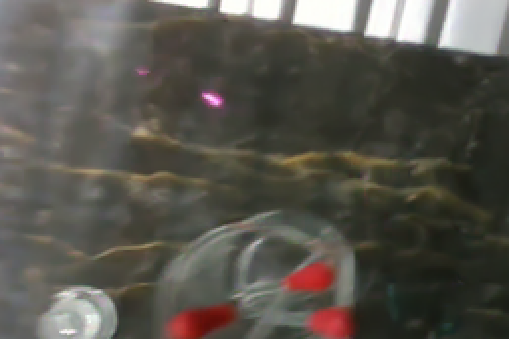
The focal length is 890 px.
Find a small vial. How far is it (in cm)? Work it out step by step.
Position in the image: (78, 322)
Edges: (40, 321), (115, 321)
Apparent span = 115 − 40 = 75 px
Real span ≈ 4.3 cm
Distance from the camera = focal length × real span ÷ apparent span = 890 × 4.3 ÷ 75 = 51.0 cm
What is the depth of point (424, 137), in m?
0.487
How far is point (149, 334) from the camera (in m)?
0.506
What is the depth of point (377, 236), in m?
0.495
